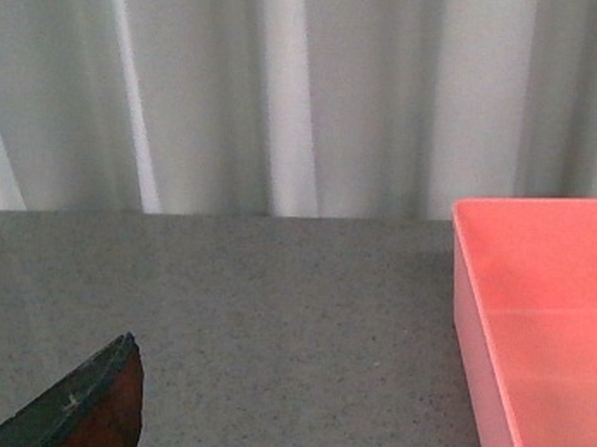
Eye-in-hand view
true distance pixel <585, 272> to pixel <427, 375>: 0.163m
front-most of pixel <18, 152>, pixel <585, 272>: Pixel <585, 272>
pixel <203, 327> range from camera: 0.576m
